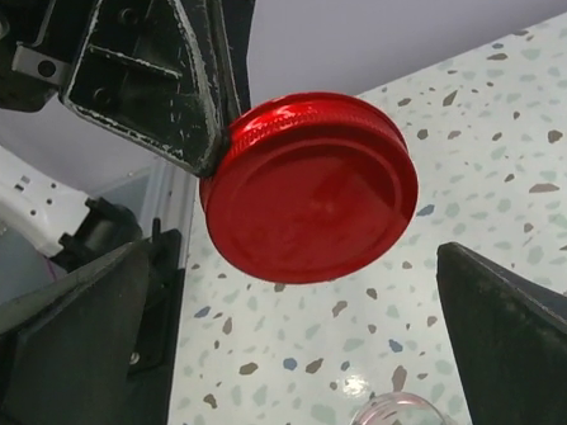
So how far away from us is the red lid at (311, 187) in this picture? [m] Just the number.
0.137
How far away from the viewer does the spot at (62, 136) sit? [m] Just the number.
0.805
I need the actual distance from the red lid at (311, 187) to the spot at (62, 136), not the on-screen one. [m] Just the number.
0.768
what is distance of the spot at (358, 141) to the camera
[m] Just the number.
0.129
Is the spot at (230, 60) further back in the scene than the spot at (64, 67)? Return a boolean.
False
What's the straight distance from the spot at (117, 333) over to the spot at (230, 60)? [m] Just the number.
0.084
How far into the scene is the spot at (553, 188), counting from the camera? [m] Just the number.
0.481
